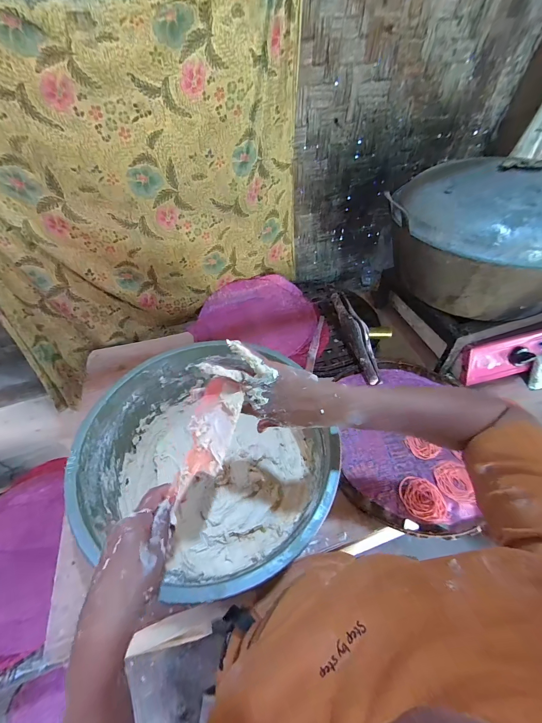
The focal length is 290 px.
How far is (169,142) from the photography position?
606mm

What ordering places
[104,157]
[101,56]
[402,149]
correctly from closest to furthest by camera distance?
[101,56], [104,157], [402,149]

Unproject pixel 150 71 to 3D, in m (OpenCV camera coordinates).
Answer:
(-0.216, -0.523, 0.524)

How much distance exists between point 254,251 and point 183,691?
158.6cm

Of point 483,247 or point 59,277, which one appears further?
point 59,277

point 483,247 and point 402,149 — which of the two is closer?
point 483,247

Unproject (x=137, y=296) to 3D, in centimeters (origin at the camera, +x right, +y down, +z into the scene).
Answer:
(-37.9, -18.4, 82.6)

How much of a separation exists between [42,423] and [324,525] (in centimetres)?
100.8

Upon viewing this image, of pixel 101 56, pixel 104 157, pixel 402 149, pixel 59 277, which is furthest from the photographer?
pixel 402 149

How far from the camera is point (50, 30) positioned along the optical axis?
441 millimetres

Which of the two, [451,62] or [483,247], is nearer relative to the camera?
[483,247]

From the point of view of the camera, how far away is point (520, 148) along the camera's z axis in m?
0.894

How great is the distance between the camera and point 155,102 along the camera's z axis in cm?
54.9

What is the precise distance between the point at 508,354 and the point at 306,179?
0.728m

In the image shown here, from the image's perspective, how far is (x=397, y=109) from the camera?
81.3cm

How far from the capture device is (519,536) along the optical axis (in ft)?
0.728

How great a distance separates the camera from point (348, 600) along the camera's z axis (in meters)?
0.277

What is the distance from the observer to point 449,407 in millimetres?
363

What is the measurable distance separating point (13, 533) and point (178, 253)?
979 millimetres

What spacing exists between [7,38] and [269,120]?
1.531ft

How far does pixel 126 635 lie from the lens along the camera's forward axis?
0.239m

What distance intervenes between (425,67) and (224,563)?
1.225 metres

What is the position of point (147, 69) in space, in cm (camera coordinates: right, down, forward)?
(-22.2, -52.4, 52.2)
